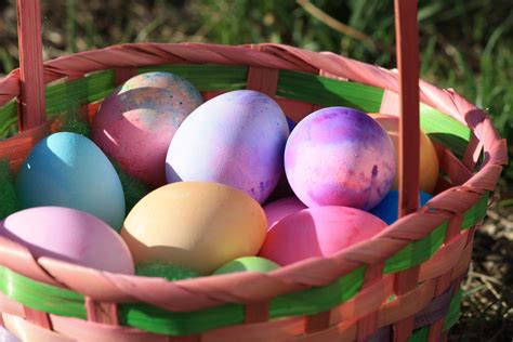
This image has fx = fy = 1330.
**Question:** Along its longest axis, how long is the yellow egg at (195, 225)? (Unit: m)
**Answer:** It's about 0.053 meters long.

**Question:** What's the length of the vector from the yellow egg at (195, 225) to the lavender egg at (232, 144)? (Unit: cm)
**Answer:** Just about 6.6 centimeters.

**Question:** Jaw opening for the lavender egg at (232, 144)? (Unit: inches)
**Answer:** It's about 1.8 inches across.

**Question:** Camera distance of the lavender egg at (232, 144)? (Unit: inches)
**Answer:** 21.2 inches from the camera.

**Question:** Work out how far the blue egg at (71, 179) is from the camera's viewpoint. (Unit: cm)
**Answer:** Roughly 52.2 centimeters.

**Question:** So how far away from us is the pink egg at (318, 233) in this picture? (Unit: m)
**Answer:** Depth: 0.489 meters.

